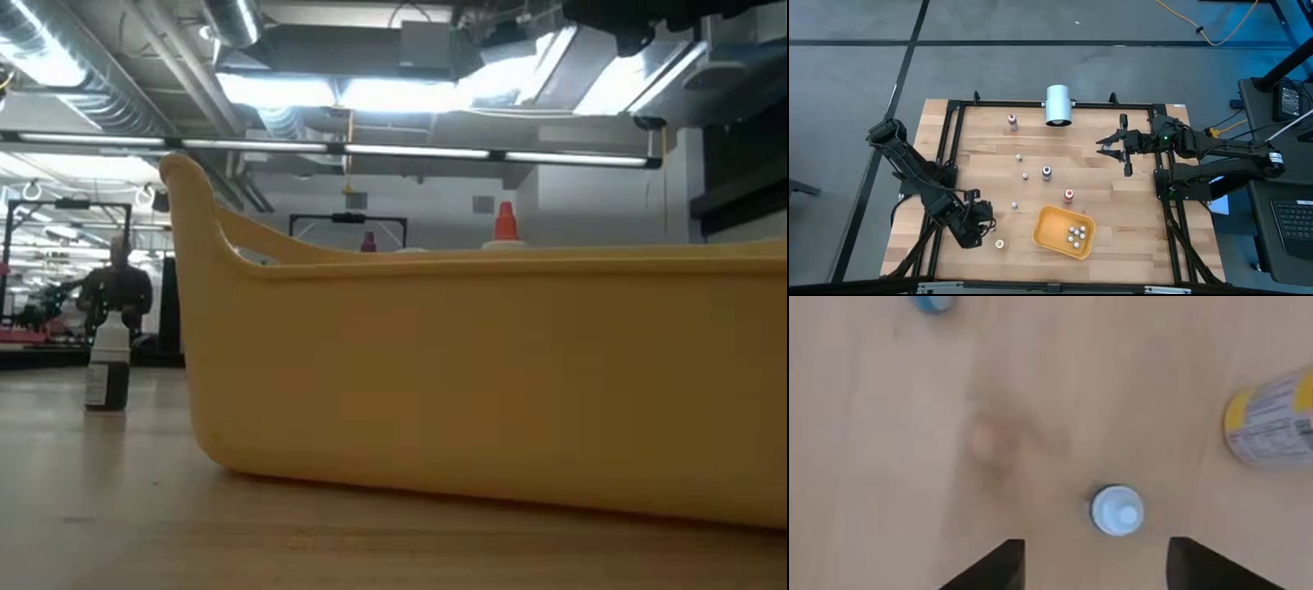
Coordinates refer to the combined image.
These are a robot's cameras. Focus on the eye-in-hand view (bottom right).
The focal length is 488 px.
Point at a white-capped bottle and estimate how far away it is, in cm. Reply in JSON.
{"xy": [1116, 510], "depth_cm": 17.1}
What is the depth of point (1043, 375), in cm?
20.6
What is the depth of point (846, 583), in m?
0.204
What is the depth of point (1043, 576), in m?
0.206
